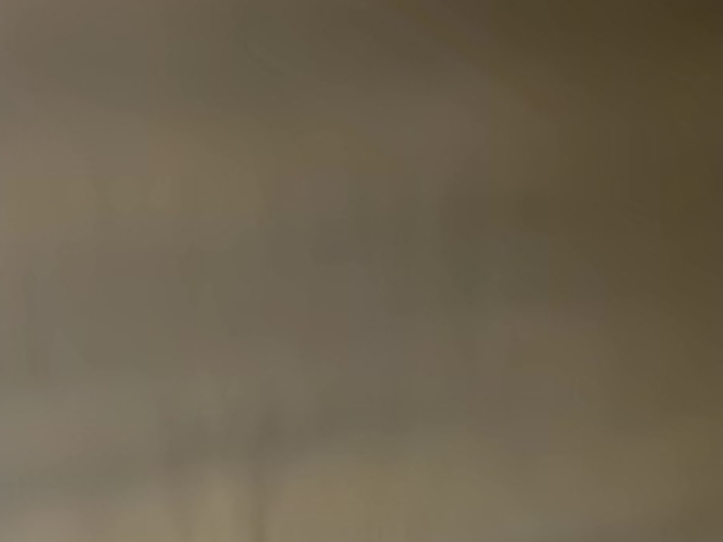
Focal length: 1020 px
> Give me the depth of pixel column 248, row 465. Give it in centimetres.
About 33.3 cm
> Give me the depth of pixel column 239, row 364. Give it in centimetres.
About 35.2 cm
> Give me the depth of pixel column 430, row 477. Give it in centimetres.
About 33.6 cm
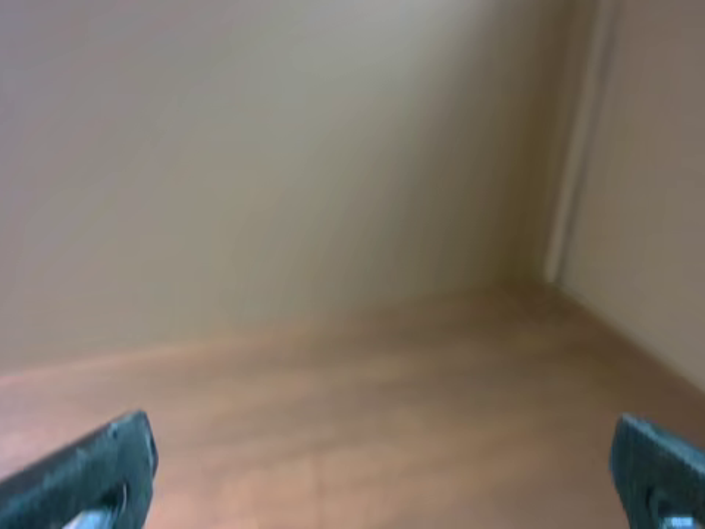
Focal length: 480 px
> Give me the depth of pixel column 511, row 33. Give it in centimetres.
About 64.6 cm
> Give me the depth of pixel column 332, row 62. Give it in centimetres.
About 61.2 cm
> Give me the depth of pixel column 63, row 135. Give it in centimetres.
About 58.5 cm
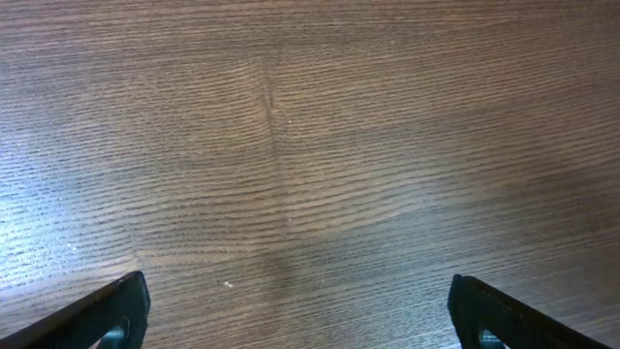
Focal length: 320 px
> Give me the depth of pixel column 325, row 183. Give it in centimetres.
About 17.3 cm
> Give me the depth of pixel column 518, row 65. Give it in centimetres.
About 20.2 cm
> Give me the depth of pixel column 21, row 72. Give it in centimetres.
About 15.3 cm
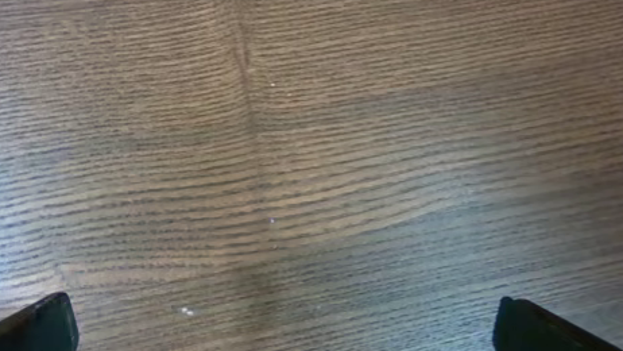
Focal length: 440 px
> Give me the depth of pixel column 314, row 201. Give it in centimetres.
About 17.2 cm
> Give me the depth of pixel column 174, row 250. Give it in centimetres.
About 16.0 cm
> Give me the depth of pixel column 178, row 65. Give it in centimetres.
About 16.4 cm
